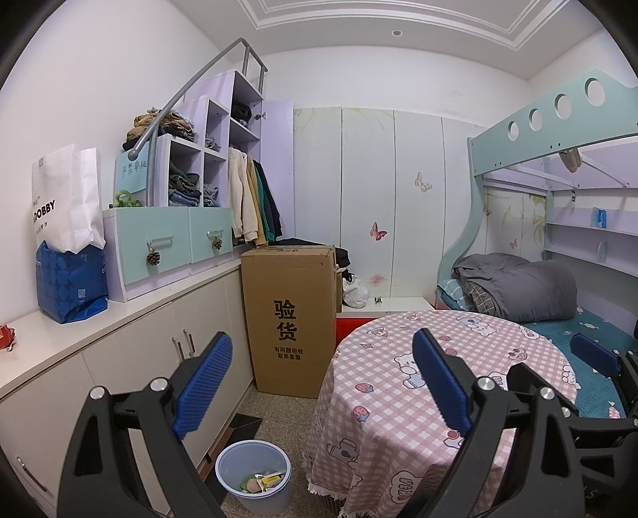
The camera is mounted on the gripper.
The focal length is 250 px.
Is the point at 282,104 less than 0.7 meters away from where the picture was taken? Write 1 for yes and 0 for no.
0
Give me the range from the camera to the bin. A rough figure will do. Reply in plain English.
From the lens, the bin is about 0.64 meters away.
